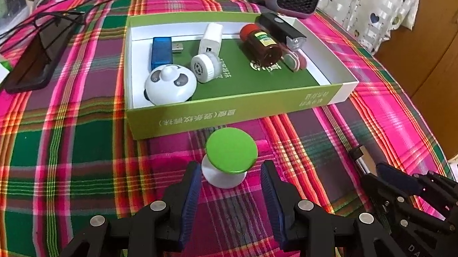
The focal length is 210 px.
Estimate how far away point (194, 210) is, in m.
0.090
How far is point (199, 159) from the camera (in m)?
0.150
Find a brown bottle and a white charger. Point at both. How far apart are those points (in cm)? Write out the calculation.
Brown bottle: pixel (258, 41), depth ≈ 21.9 cm
White charger: pixel (211, 40), depth ≈ 19.2 cm
Offset in the image plane ≈ 5.0 cm
Depth offset = 21.9 − 19.2 = 2.7 cm
Straight-line distance = √(offset in the image plane² + depth offset²) = √(5.0² + 2.7²) = 5.7 cm
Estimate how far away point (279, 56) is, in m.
0.229
